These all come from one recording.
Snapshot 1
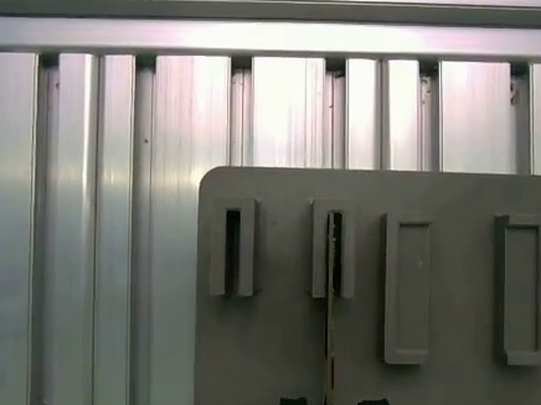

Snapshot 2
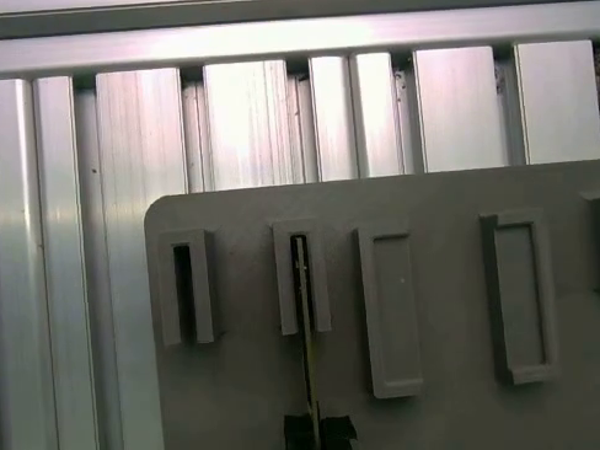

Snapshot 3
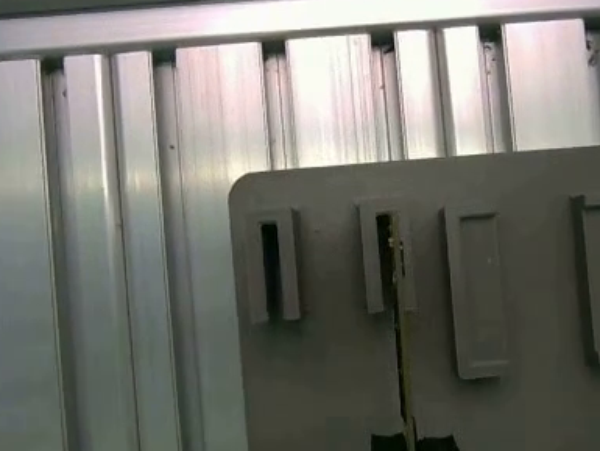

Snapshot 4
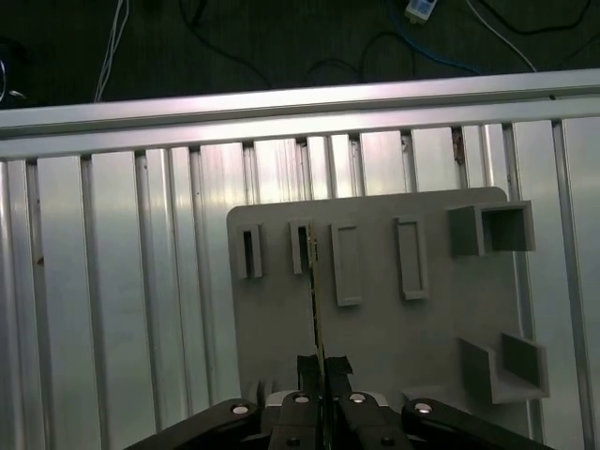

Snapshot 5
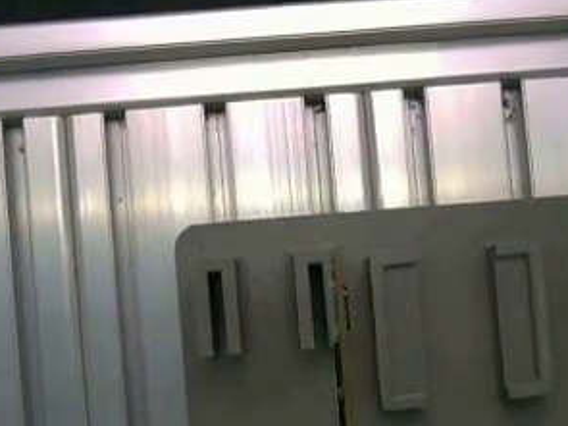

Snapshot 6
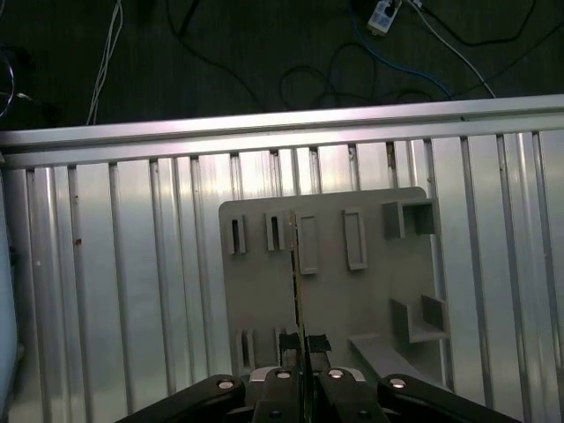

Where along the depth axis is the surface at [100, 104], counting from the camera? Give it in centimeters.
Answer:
117.0 centimetres
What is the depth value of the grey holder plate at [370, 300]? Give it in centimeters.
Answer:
34.4 centimetres
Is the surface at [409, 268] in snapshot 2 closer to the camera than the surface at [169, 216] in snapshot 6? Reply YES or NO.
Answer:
YES
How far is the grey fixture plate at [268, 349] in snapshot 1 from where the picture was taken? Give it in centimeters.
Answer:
19.2 centimetres
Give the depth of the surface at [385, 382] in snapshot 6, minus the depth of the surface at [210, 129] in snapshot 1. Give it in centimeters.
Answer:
-10.2 centimetres
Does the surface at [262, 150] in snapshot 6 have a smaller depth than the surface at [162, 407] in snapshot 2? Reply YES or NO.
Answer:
NO
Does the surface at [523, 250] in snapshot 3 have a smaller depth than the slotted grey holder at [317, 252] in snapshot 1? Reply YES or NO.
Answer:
NO
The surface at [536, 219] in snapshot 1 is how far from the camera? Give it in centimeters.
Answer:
18.1 centimetres
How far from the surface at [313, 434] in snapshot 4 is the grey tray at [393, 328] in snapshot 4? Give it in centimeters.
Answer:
18.9 centimetres
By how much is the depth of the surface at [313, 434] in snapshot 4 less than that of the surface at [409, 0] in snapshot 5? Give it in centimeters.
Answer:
22.1 centimetres
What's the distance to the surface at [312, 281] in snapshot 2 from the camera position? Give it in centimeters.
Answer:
15.6 centimetres
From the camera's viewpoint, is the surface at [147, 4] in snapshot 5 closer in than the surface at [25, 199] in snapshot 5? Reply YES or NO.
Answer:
NO
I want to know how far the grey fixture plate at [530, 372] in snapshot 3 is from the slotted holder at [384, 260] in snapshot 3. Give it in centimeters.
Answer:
6.6 centimetres
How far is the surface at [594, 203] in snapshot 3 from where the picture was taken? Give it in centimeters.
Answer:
19.8 centimetres
